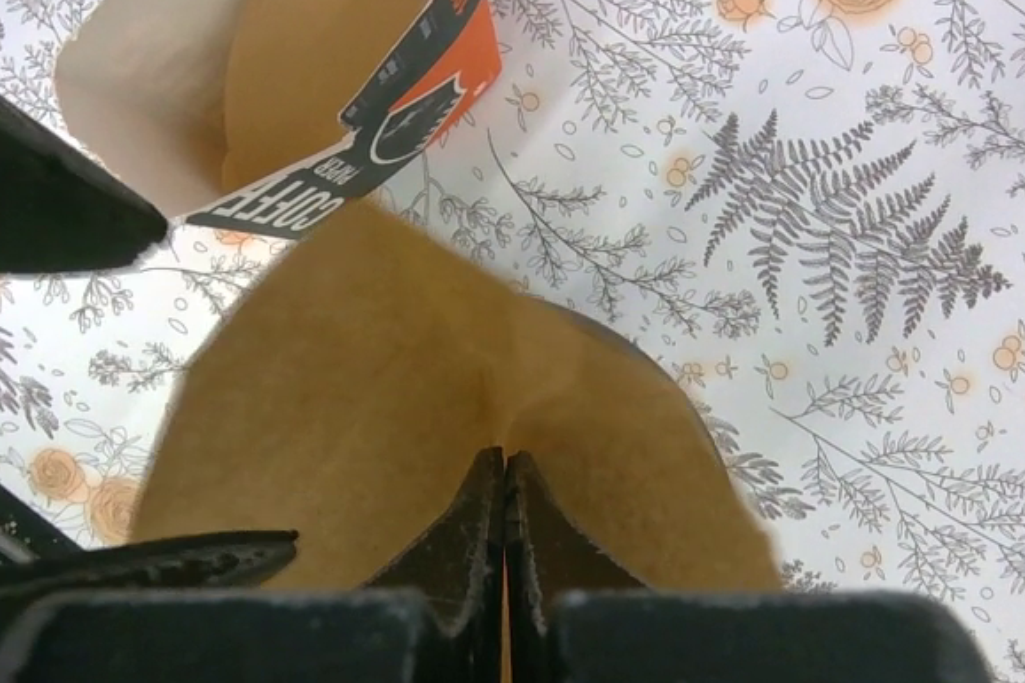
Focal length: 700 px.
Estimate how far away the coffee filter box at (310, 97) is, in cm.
27.7
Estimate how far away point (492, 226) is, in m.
0.34
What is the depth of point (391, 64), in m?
0.21
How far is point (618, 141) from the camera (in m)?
0.33
